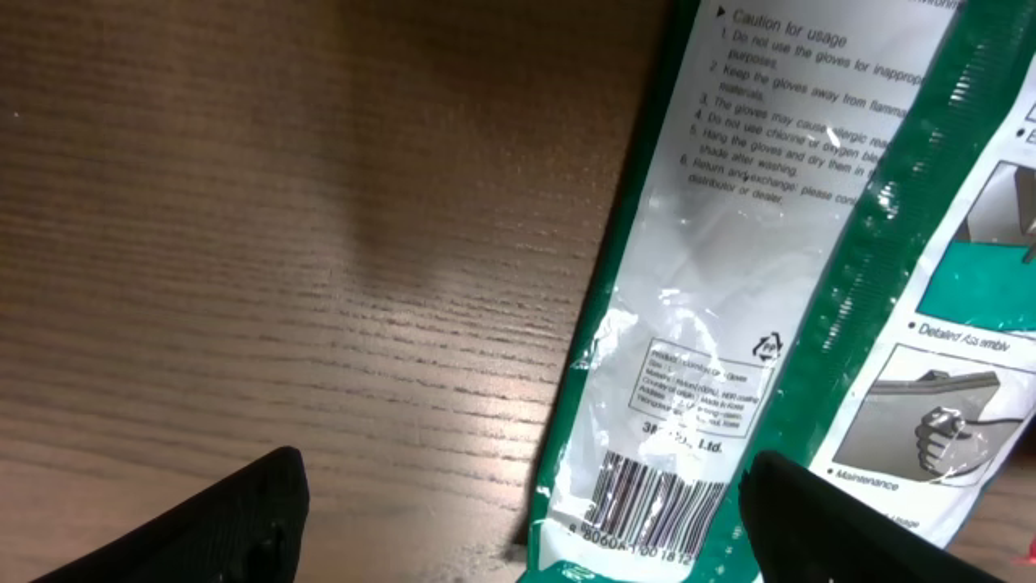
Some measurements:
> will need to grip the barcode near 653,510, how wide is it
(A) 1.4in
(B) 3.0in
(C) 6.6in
A
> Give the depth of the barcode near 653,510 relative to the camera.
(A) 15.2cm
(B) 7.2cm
A
